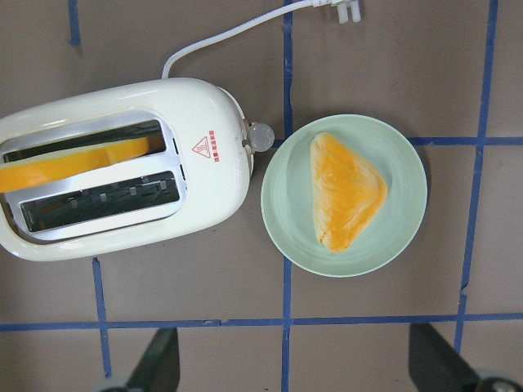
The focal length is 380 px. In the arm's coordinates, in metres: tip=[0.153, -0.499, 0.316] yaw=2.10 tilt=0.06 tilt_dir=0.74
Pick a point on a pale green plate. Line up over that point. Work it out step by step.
Pale green plate: at (288, 185)
Going straight down, the gripper lands at: (270, 208)
Gap right in the image ≈ 0.022 m
Gap up in the image ≈ 0.025 m
Image right, in the arm's axes = (cos(yaw), sin(yaw)) = (cos(2.10), sin(2.10)) = (-0.505, 0.863)
Image up, in the arm's axes = (-sin(yaw), cos(yaw)) = (-0.863, -0.505)
Move = gap right × image right + gap up × image up = 0.022 × (-0.505, 0.863) + 0.025 × (-0.863, -0.505) = (-0.033, 0.006) m
Target = tip + move = (0.153, -0.499) + (-0.033, 0.006) = (0.120, -0.493) m
Length of the move = √((-0.033)² + 0.006²) = 0.034 m
Lined up already (within 0.02 m)? 0.034 ≥ 0.02, so no
